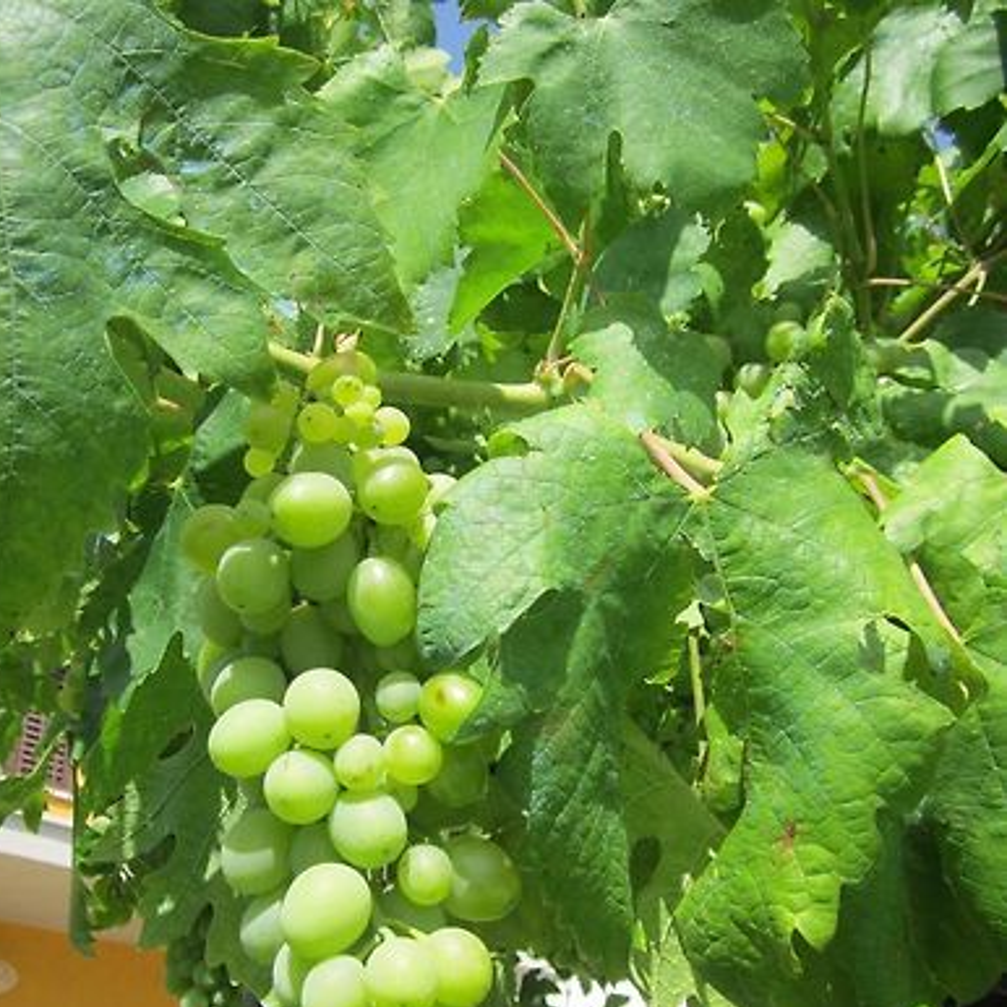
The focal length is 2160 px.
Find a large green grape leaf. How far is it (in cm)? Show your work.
Pixel: (564, 640)
Endpoints: (554, 416), (590, 969)
Size in the image = sqrt((590 - 554)**2 + (969 - 416)**2) = 554 px
True size ~ 13.4 cm
Depth = focal length * true size / size in the image = 2160 * 13.4 / 554 = 52.2 cm
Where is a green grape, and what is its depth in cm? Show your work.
Pixel: (324, 909)
Endpoints: (296, 953), (353, 870)
Size in the image = sqrt((353 - 296)**2 + (953 - 870)**2) = 101 px
True size ~ 2.4 cm
Depth = focal length * true size / size in the image = 2160 * 2.4 / 101 = 51.3 cm
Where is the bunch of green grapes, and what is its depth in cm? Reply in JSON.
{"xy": [350, 739], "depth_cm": 53.5}
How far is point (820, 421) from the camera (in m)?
0.57
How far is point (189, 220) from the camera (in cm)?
53.5
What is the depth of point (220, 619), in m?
0.56
